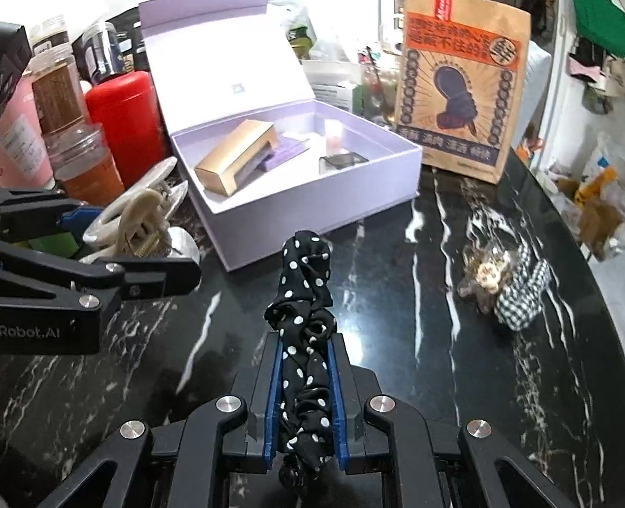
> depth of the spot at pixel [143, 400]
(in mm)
176 millimeters
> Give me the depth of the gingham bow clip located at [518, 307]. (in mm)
185 millimeters
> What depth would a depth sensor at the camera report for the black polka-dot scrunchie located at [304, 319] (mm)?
109 millimeters
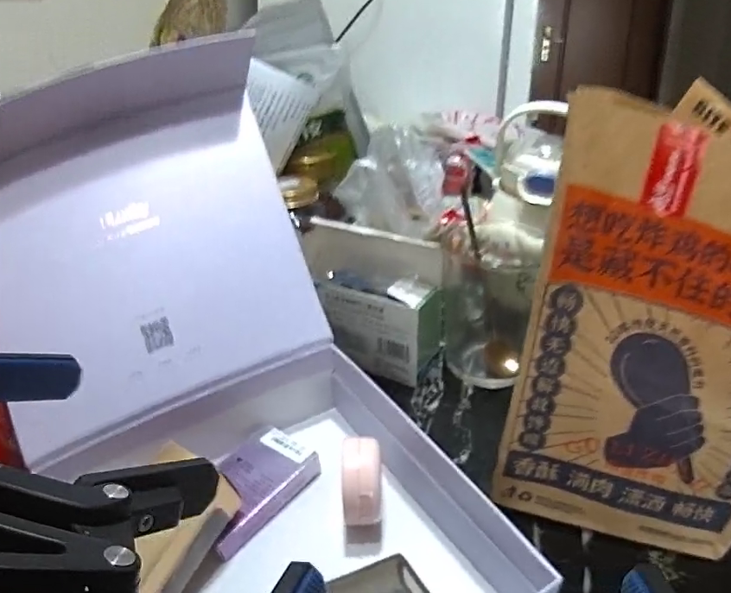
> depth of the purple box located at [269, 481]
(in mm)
304 millimeters
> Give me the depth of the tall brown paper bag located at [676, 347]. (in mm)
209 millimeters
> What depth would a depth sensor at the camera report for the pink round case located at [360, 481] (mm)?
264 millimeters
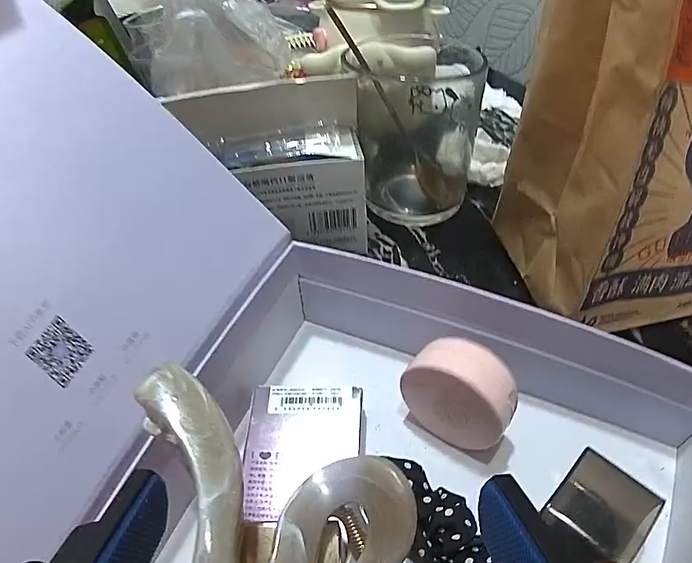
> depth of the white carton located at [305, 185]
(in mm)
262 millimeters
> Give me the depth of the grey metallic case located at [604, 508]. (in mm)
150 millimeters
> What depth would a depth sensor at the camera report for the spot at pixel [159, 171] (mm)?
189 millimeters
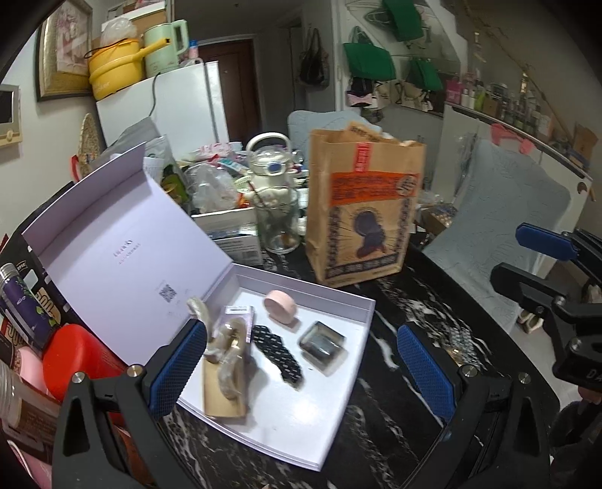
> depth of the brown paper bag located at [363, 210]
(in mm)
295 millimeters
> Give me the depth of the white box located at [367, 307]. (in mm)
297 millimeters
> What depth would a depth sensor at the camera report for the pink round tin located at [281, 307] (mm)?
302 millimeters
